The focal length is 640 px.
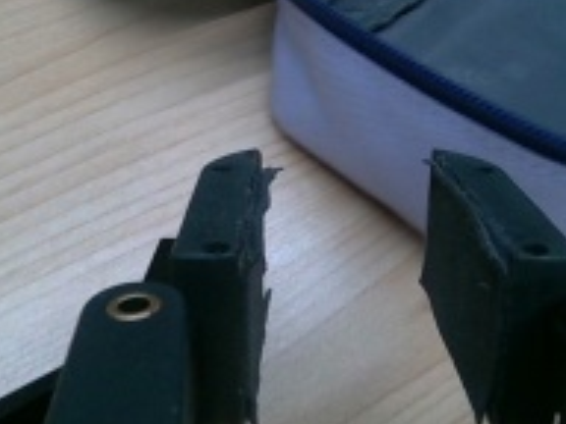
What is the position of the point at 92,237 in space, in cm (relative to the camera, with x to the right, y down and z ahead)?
(-4.7, 0.6, 15.8)

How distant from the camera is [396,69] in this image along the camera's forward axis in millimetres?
127

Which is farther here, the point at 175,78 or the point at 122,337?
the point at 175,78

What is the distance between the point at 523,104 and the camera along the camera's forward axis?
0.606ft

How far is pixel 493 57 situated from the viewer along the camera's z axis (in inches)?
7.70

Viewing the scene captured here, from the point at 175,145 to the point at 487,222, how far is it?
112mm

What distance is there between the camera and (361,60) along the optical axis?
5.35 inches

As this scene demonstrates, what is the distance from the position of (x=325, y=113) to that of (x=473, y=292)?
8.6 centimetres

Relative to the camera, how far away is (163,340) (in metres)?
0.066

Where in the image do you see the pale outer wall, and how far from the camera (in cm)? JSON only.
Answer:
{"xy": [364, 116], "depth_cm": 14.7}

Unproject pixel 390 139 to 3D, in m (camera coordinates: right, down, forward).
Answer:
(0.024, -0.016, 0.144)

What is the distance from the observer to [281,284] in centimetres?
15.5

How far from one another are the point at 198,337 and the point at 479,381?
0.036m

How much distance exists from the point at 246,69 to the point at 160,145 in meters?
0.039

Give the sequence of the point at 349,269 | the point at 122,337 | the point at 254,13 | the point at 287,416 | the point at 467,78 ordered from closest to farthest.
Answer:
the point at 122,337 < the point at 287,416 < the point at 349,269 < the point at 467,78 < the point at 254,13

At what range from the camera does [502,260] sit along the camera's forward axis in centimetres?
7.6

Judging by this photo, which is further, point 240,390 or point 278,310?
point 278,310

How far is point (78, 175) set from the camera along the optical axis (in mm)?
168
